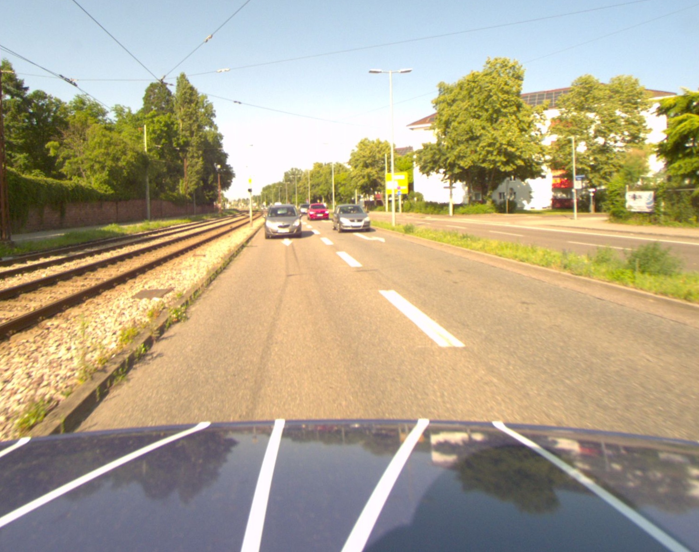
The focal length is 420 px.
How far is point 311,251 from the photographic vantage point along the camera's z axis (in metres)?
14.5

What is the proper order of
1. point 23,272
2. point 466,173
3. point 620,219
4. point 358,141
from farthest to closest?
1. point 358,141
2. point 466,173
3. point 620,219
4. point 23,272

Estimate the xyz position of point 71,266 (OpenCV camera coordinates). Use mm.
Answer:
(-8057, -206, 11241)

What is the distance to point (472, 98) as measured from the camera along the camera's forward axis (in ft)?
140

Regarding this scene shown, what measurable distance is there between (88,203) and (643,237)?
33.1 metres

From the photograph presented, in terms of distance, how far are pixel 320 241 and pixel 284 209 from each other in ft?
12.4

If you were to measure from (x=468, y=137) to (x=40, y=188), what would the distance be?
36.3 m

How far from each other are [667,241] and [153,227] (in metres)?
27.5

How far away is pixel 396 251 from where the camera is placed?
13698mm

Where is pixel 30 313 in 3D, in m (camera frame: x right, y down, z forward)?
(-5.30, 0.65, 6.45)

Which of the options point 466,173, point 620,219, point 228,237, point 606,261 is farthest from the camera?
point 466,173

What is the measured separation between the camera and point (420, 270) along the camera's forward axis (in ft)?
33.9

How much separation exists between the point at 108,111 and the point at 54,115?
58.6ft

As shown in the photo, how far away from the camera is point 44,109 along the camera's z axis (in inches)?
1754

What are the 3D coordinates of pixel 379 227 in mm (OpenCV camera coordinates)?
(1460, -2827, 24248)

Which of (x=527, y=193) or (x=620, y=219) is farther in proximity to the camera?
(x=527, y=193)

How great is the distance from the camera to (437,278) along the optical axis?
30.7 feet

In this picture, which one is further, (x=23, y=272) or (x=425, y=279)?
(x=23, y=272)

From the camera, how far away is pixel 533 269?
9771 millimetres

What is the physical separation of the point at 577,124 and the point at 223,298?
48.4 meters

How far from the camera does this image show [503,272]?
9.96 m

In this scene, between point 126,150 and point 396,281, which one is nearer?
point 396,281

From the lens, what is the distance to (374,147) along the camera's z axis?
71750 mm
